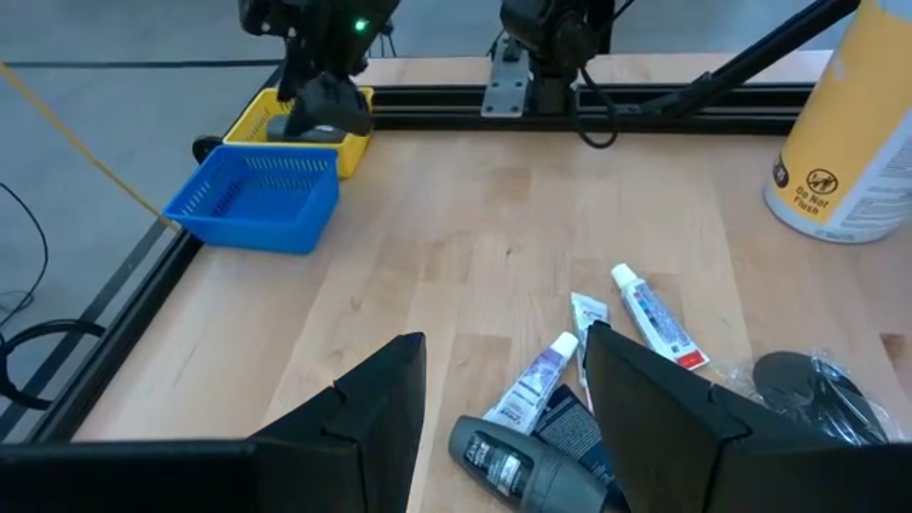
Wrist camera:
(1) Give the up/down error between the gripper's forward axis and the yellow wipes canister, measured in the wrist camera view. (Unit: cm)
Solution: 3.2 centimetres up
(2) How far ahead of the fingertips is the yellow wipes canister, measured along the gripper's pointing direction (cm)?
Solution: 26.4 centimetres
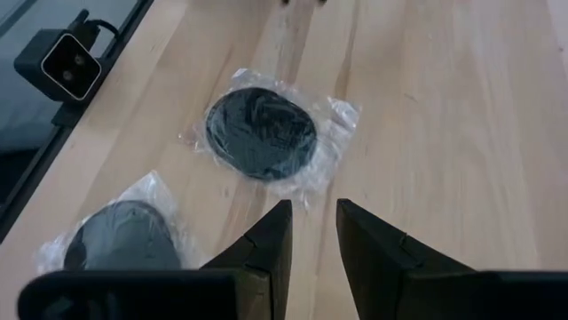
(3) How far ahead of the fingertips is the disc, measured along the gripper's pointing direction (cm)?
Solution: 13.5 centimetres
